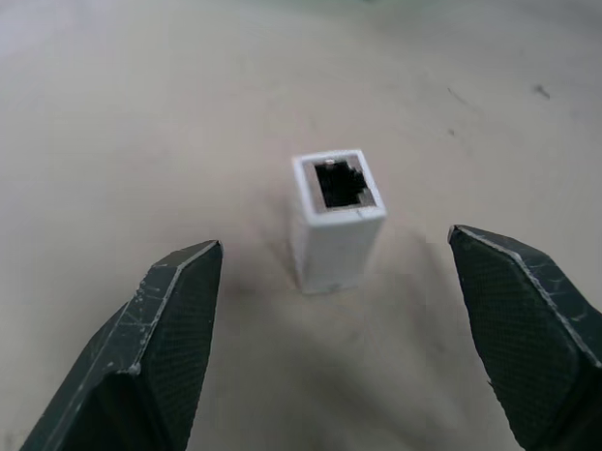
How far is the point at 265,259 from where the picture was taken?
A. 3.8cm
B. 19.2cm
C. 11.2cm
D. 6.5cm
C
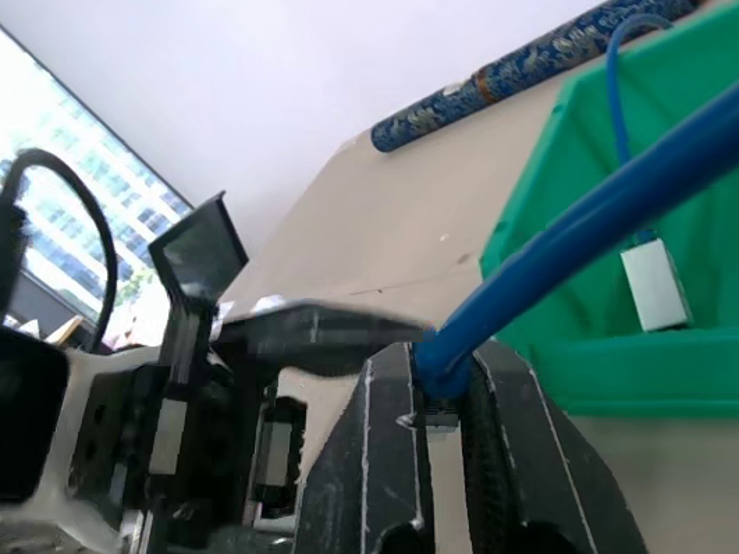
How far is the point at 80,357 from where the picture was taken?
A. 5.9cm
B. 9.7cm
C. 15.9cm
C
